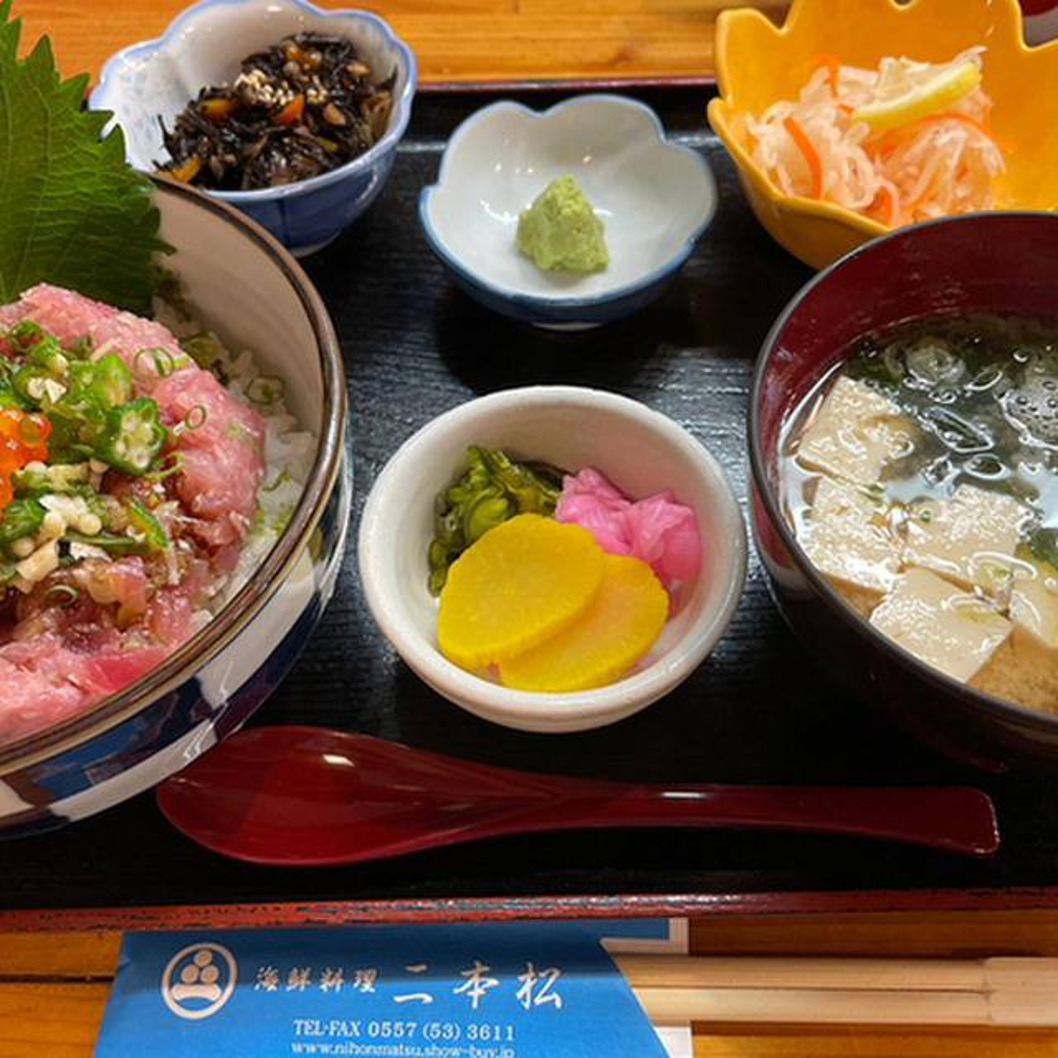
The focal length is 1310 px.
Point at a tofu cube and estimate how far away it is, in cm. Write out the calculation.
Pixel: (941, 624)
Edges: (883, 599), (997, 647)
Size in the image = sqrt((997 - 883)^2 + (647 - 599)^2) = 124 px
Physical size ≈ 2.6 cm
Distance = focal length * physical size / size in the image = 1310 * 2.6 / 124 = 27.5 cm
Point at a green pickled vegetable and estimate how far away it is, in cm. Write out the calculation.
Pixel: (486, 503)
Edges: (430, 549), (546, 463)
Size in the image = sqrt((546 - 430)^2 + (549 - 463)^2) = 144 px
Physical size ≈ 3.4 cm
Distance = focal length * physical size / size in the image = 1310 * 3.4 / 144 = 30.9 cm
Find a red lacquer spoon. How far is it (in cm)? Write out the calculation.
Pixel: (495, 800)
Edges: (157, 794), (991, 814)
Size in the image = sqrt((991 - 157)^2 + (814 - 794)^2) = 834 px
Physical size ≈ 17.8 cm
Distance = focal length * physical size / size in the image = 1310 * 17.8 / 834 = 28.0 cm
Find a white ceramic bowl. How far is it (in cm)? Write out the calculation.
Pixel: (567, 447)
Edges: (359, 543), (743, 536)
Size in the image = sqrt((743 - 359)^2 + (543 - 536)^2) = 384 px
Physical size ≈ 8.7 cm
Distance = focal length * physical size / size in the image = 1310 * 8.7 / 384 = 29.7 cm
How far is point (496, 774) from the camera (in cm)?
28.5
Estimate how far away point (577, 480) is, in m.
0.316
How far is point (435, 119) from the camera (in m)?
0.410
